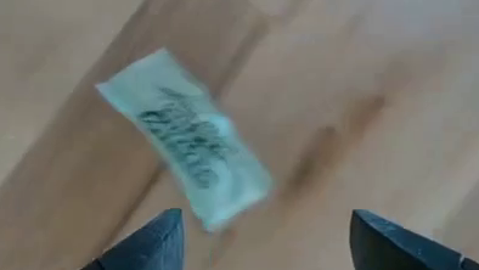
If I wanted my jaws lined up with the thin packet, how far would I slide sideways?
Estimate: 28 mm to the left.

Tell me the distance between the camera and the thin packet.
About 135 mm from the camera.

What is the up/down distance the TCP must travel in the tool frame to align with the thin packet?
About 14 mm up.

